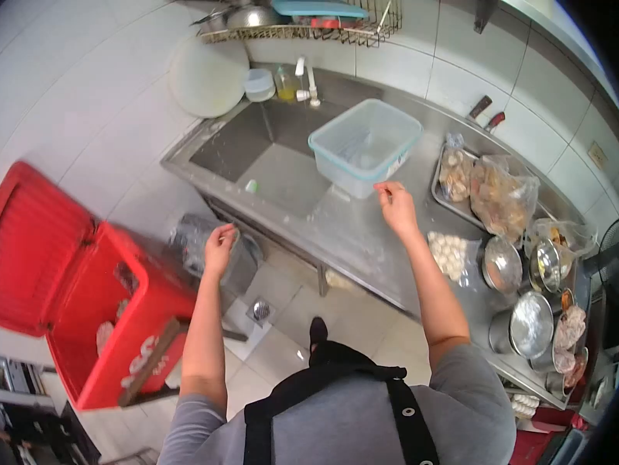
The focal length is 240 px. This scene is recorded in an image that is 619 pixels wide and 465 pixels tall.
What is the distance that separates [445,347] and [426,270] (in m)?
0.138

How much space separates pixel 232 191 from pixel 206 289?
16.91 inches

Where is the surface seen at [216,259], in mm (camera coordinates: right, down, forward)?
(-197, 57, 479)

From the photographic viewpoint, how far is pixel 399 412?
176 mm

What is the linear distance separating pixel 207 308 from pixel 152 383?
0.580m

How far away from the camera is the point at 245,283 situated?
141.1 cm

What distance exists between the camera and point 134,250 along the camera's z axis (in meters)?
0.623

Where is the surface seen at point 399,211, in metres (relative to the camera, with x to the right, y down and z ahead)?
(0.172, -0.041, 0.431)

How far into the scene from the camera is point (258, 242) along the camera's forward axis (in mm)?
1426

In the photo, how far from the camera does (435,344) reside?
0.344 metres

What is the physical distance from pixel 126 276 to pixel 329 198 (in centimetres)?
89.8

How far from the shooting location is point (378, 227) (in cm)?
69.0

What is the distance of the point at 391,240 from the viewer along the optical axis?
667 mm

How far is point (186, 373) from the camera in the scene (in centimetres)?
30.6

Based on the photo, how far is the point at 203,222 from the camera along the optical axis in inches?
48.42

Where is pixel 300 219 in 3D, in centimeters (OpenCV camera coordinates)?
(-2.7, -3.7, 70.6)

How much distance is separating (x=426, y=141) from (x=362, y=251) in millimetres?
736
